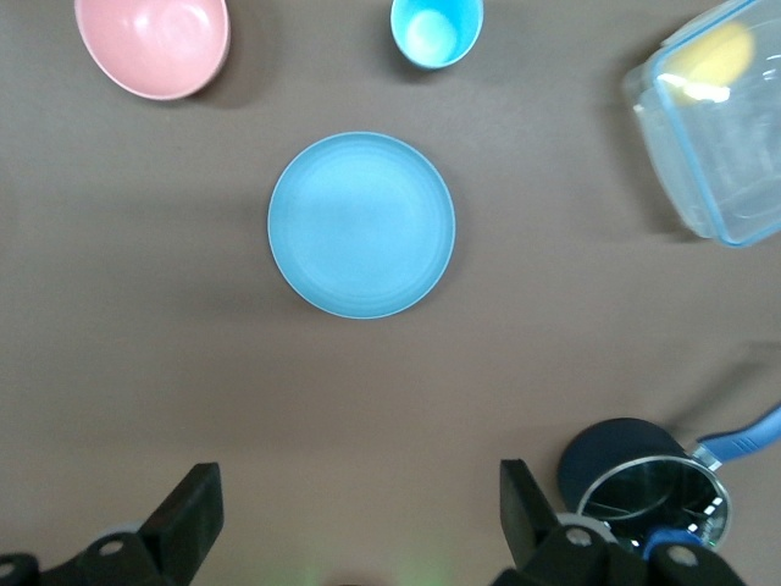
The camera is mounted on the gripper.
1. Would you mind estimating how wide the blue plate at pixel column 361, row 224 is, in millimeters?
about 205 mm
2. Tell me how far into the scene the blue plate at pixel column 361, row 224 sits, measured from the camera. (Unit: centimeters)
about 52.3 cm
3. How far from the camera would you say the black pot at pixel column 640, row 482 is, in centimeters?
about 55.2 cm
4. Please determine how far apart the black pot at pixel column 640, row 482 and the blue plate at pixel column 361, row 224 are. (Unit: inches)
about 17.5 in
